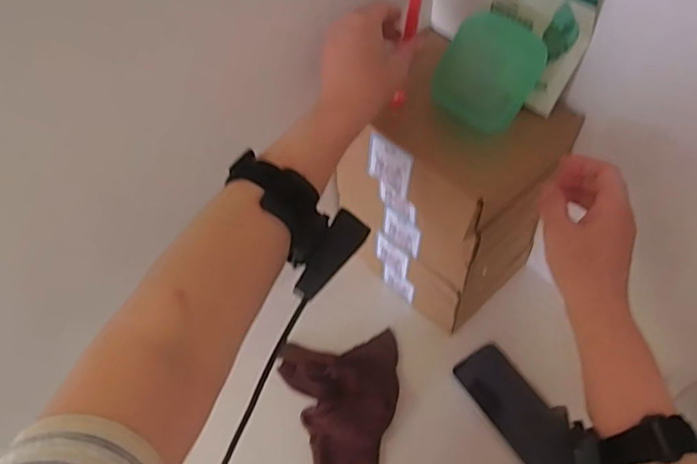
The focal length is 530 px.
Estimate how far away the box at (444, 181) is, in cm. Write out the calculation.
Opposite edges: (565, 106), (428, 320)
True span ≈ 28.1 cm
Span in pixels = √((565 - 428)² + (320 - 106)²) = 254 px
Distance from the camera = focal length × true span / span in pixels = 530 × 28.1 / 254 = 58.6 cm
